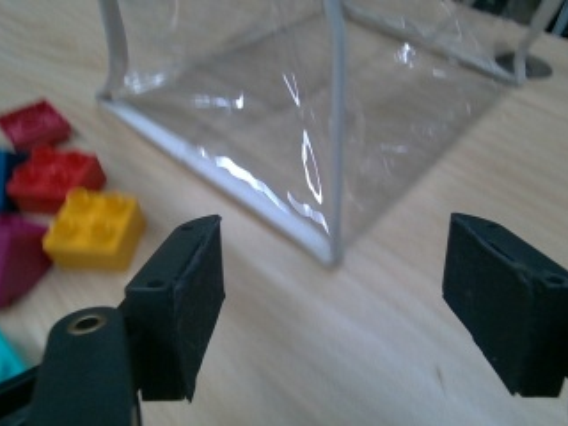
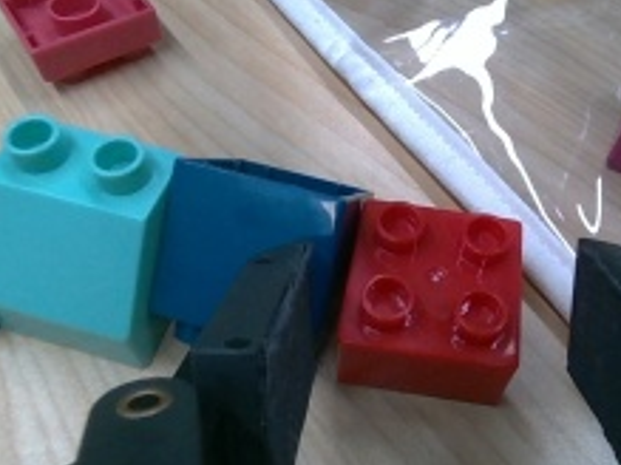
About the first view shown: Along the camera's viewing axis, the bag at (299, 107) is 27cm out.
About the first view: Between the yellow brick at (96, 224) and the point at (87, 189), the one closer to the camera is the yellow brick at (96, 224).
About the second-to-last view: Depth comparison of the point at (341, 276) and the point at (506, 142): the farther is the point at (506, 142).
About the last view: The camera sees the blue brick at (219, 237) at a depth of 11cm.
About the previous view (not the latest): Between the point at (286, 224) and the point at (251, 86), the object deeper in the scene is the point at (251, 86).
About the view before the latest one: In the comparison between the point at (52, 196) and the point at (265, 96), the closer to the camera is the point at (52, 196).
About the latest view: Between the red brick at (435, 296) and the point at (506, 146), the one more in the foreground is the red brick at (435, 296).
